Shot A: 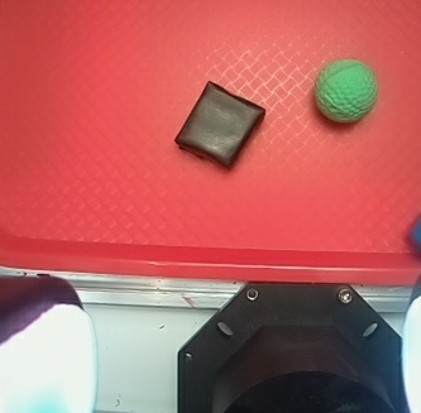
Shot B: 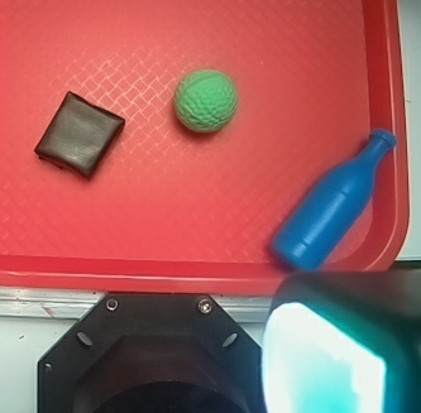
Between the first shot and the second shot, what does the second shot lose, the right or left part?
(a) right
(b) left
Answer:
b
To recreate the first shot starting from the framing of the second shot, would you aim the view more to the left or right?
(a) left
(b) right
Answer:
a
